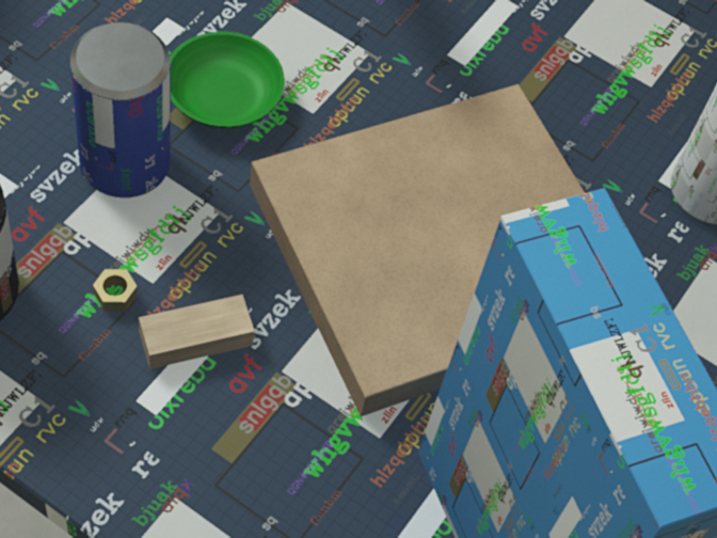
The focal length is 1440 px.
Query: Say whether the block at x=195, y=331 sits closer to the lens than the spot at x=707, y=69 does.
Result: Yes
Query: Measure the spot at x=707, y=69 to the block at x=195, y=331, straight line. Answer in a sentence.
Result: I get 48.4 centimeters.
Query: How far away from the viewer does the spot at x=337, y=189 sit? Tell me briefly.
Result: Roughly 102.3 centimeters.
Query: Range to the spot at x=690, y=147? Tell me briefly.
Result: Roughly 104.9 centimeters from the viewpoint.
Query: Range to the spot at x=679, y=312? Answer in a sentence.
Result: The camera is 103.7 centimeters from the spot at x=679, y=312.
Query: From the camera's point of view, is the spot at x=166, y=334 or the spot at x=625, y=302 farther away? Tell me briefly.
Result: Probably the spot at x=166, y=334.
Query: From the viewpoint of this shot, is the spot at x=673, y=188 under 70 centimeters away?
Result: No
